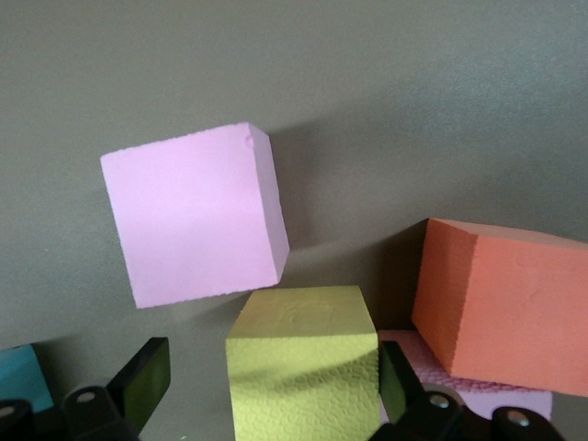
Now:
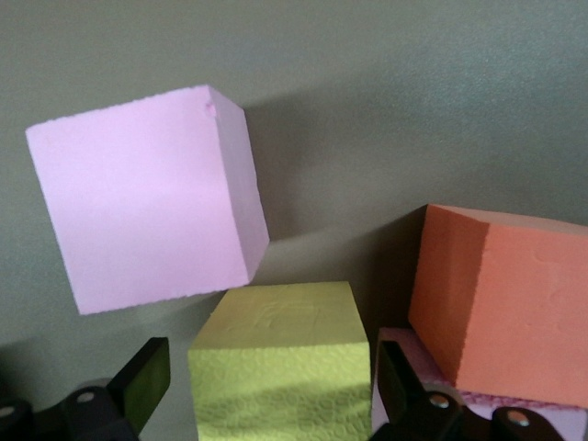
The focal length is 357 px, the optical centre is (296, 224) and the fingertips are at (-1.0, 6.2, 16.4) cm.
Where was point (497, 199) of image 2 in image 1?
[490, 214]
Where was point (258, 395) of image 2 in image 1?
[283, 377]
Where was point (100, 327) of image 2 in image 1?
[138, 324]
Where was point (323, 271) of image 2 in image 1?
[337, 276]
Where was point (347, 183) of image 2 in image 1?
[358, 199]
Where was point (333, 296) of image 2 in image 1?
[345, 297]
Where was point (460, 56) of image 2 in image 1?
[456, 90]
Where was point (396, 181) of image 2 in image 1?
[401, 197]
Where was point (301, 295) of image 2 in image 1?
[318, 296]
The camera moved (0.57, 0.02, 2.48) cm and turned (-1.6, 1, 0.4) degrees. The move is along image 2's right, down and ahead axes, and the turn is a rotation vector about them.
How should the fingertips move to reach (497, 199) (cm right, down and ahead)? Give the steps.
Match in image 1: (490, 214)
Lens distortion: small
With the camera's turn undone = (490, 214) rotated by (1.6, -1, -0.4) degrees = (482, 203)
Shift in x = 482 - 497 = -15 px
Pixels from centre = 482 - 296 = 186 px
Depth = (focal length * move right - pixels from centre * move ahead) / shift = (357 * 0.57 - 186 * 2.48) / (-15) = (203.49 - 461.28) / (-15) = -257.79 / (-15) = 17.2 cm
Right of the camera = (x - centre x) * depth / focal length = (497 - 296) * 17.2 / 357 = 9.7 cm
Down from the camera = (y - centre y) * depth / focal length = (199 - 224) * 17.2 / 357 = -1.2 cm
Offset = (right, down, depth) - fingertips = (9.7, -1.2, 17.2) - (-1.0, 6.2, 16.4) = (10.7, -7.4, 0.8) cm
If I closed now, would that point be between the fingertips? no
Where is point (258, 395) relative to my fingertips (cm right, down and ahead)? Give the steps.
Match in image 1: (283, 377)
Lens distortion: small
With the camera's turn undone = (283, 377) rotated by (1.6, -1, -0.4) degrees = (278, 366)
Shift in y = 366 - 395 = -29 px
Pixels from centre = 366 - 224 = 142 px
Depth = (focal length * move down - pixels from centre * move ahead) / shift = (357 * 0.02 - 142 * 2.48) / (-29) = (7.14 - 352.16) / (-29) = -345.02 / (-29) = 11.9 cm
Right of the camera = (x - centre x) * depth / focal length = (258 - 296) * 11.9 / 357 = -1.3 cm
Down from the camera = (y - centre y) * depth / focal length = (395 - 224) * 11.9 / 357 = 5.7 cm
Offset = (right, down, depth) - fingertips = (-1.3, 5.7, 11.9) - (-1.0, 6.2, 16.4) = (-0.3, -0.5, -4.5) cm
If I closed now, would that point be between the fingertips? maybe
